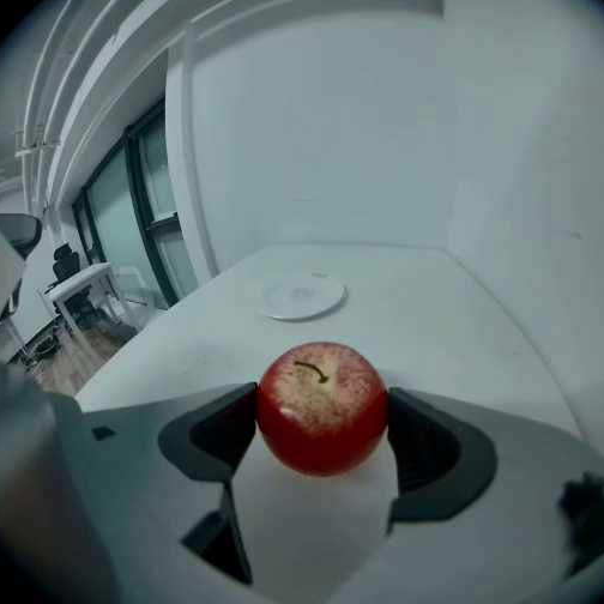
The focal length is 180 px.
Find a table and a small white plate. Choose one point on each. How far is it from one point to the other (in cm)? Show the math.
Table: at (452, 303), depth ≈ 26.9 cm
Small white plate: at (304, 299), depth ≈ 30.0 cm
Difference across the image ≈ 25.0 cm
Depth difference = 30.0 - 26.9 = 3.1 cm
Straight-line distance = √(difference across the image² + depth difference²) = √(25.0² + 3.1²) = 25.2 cm
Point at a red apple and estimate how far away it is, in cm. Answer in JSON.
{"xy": [322, 408], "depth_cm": 6.9}
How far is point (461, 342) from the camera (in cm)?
20.0
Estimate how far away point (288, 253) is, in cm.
53.2
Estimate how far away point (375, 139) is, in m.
0.41
